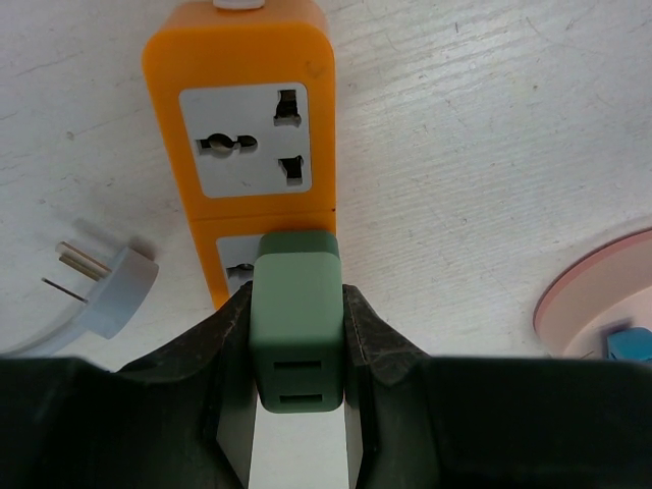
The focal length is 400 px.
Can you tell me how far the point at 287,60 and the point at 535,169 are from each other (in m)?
0.12

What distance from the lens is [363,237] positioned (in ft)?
0.59

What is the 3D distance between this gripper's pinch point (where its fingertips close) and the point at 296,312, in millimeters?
41

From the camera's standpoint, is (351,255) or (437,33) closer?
(437,33)

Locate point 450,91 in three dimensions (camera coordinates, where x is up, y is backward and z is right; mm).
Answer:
(55, -138, 46)

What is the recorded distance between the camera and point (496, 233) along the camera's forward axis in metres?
0.18

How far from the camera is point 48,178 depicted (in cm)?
15.0

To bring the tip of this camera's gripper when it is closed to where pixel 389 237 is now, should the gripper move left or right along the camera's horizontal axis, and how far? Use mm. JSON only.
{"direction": "right", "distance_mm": 37}

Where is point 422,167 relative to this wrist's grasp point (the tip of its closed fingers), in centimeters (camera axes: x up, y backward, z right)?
(4.9, -0.8, 4.6)

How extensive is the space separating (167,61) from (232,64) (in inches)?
0.62

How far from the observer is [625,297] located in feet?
0.57

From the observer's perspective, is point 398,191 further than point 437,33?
Yes

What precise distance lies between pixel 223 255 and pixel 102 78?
6.9cm

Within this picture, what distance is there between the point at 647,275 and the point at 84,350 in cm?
28.3

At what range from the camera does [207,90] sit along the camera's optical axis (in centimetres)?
10.2

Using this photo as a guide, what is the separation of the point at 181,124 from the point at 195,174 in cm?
1.6

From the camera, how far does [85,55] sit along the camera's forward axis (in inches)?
4.87

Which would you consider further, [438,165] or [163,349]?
[438,165]

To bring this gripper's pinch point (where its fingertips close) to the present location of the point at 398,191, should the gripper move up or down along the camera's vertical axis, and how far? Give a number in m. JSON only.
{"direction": "up", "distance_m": 0.040}

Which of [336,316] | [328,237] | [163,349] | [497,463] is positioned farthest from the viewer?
[328,237]

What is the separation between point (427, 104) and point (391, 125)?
1.4 cm

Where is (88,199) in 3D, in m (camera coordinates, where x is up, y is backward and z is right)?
(0.019, -0.157, -0.091)

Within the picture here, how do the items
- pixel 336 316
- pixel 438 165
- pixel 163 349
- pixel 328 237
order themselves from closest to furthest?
pixel 163 349 → pixel 336 316 → pixel 328 237 → pixel 438 165

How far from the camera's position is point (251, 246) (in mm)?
138

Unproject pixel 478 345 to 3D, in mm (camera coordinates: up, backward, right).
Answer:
(-59, -241, 97)

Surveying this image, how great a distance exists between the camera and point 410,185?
0.535 ft

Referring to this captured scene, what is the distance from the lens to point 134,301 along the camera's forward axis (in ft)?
0.51
